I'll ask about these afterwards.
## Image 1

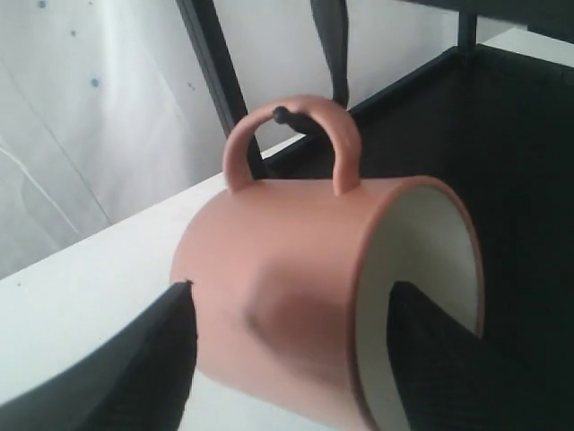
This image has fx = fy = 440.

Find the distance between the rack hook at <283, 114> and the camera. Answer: 0.129 m
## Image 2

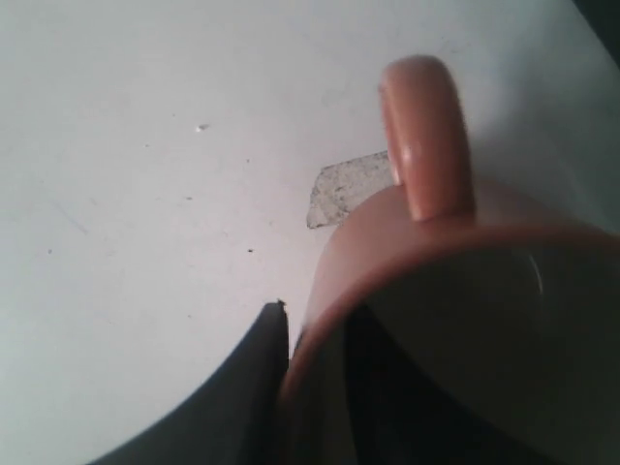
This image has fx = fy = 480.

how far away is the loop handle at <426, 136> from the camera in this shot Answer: 0.082 m
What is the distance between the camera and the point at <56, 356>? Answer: 0.184 m
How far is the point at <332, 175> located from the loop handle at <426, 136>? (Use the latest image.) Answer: 0.081 m
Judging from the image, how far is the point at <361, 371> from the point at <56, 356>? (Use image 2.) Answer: 0.144 m
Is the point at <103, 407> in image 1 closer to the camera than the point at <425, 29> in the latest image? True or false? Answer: true
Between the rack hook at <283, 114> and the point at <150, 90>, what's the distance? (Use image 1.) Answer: 0.526 m
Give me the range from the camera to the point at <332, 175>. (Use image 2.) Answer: 0.162 m
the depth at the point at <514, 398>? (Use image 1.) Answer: 0.067 m
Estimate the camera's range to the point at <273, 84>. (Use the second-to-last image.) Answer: 0.678 m
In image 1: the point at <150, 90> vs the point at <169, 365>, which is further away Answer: the point at <150, 90>
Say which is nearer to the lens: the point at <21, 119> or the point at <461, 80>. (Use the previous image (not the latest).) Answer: the point at <461, 80>
